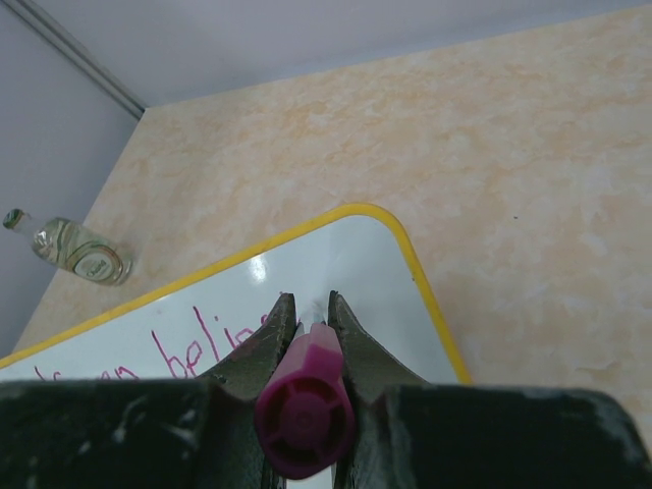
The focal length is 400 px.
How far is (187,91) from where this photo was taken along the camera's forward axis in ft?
2.547

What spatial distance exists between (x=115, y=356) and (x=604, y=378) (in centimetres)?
34.8

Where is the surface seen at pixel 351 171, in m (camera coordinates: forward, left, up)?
(0.502, -0.032, 0.096)

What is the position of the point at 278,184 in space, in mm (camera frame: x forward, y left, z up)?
(551, 65, 87)

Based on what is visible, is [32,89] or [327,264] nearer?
[327,264]

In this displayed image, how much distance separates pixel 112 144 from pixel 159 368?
2.467 ft

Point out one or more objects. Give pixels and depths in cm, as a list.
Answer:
- board (346,260): 20.4 cm
- purple-capped marker (306,408): 6.8 cm

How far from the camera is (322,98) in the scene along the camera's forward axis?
0.596m

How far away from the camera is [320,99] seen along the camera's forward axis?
1.956 feet

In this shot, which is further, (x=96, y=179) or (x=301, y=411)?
(x=96, y=179)

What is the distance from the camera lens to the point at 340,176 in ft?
1.661

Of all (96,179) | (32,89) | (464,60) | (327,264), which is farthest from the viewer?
(96,179)

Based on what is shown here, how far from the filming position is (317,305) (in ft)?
0.705

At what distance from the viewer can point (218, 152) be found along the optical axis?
653mm

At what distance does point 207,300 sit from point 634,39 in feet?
1.620

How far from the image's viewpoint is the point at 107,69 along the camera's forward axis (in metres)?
0.794

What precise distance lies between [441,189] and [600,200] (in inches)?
5.72

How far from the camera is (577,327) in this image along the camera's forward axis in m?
0.318
